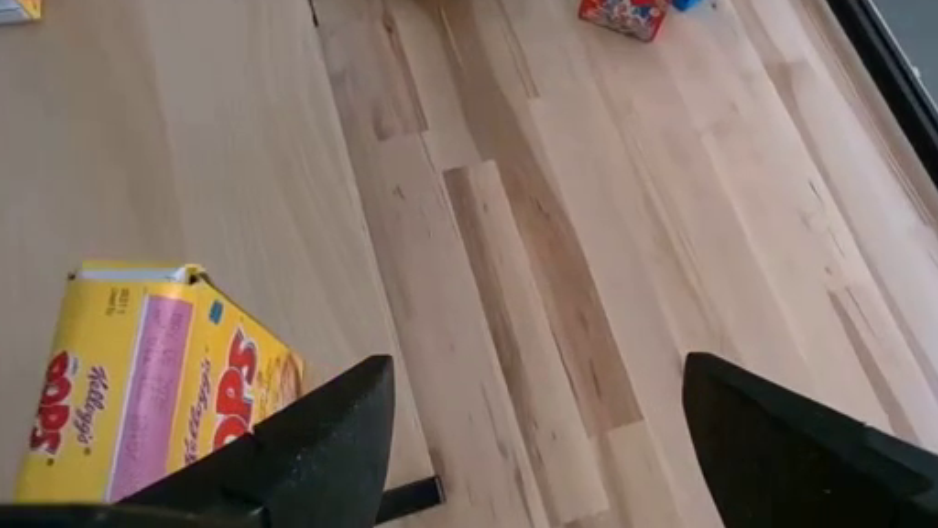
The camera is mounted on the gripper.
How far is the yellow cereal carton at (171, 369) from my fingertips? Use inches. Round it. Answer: approx. 4 in
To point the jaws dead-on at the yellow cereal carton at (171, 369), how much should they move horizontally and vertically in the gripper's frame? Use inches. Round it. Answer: left: 4 in; down: 1 in
